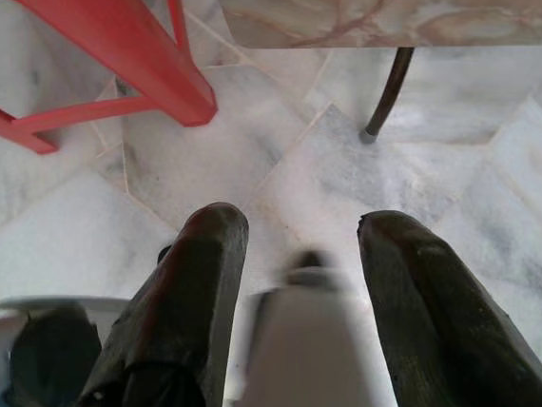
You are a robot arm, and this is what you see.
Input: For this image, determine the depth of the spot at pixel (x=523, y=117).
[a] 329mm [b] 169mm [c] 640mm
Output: c
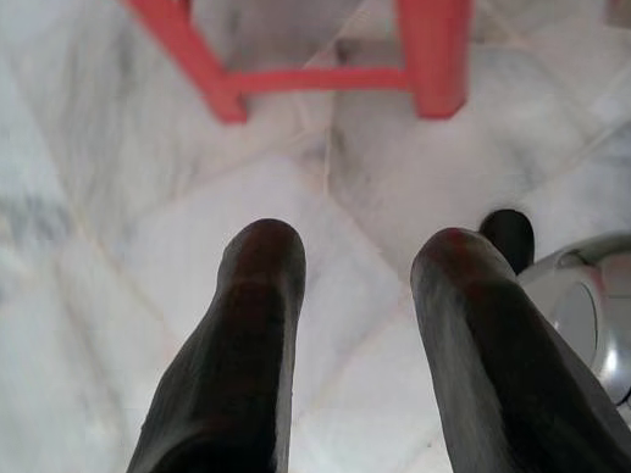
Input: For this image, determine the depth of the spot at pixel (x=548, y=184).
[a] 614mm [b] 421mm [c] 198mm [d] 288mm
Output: a
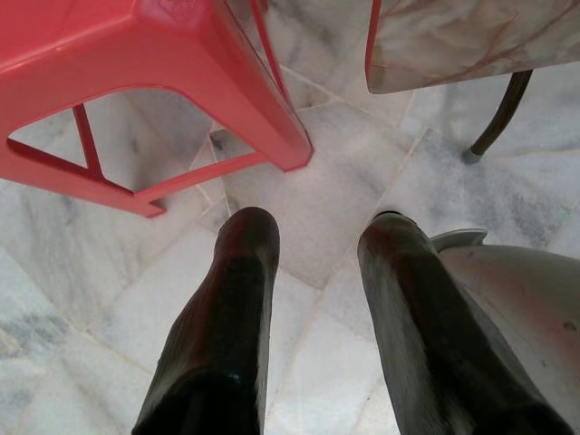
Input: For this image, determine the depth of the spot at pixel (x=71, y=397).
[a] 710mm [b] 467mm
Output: a
